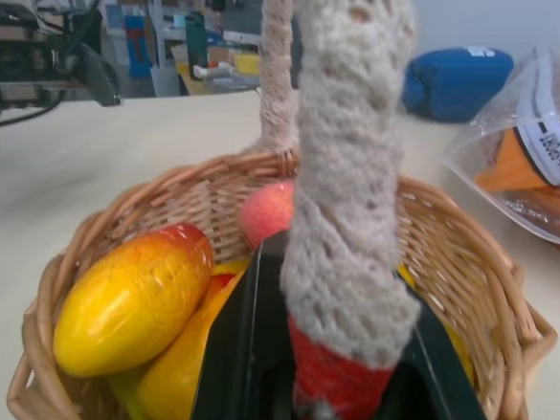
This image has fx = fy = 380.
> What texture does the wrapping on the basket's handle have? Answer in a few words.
Knitted or lacy, with small holes
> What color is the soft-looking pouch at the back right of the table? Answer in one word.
Blue
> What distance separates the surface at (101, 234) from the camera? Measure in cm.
about 17.1 cm
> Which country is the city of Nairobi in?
Nairobi is in Kenya.
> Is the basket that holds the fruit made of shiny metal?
No, the basket is woven from something like brown wicker.
